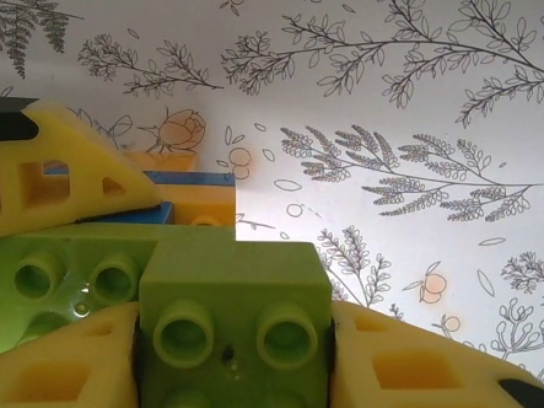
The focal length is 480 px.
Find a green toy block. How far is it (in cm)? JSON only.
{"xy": [236, 332], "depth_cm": 7.8}
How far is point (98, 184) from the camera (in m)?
0.11
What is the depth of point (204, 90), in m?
0.20
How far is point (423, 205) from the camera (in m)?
0.20
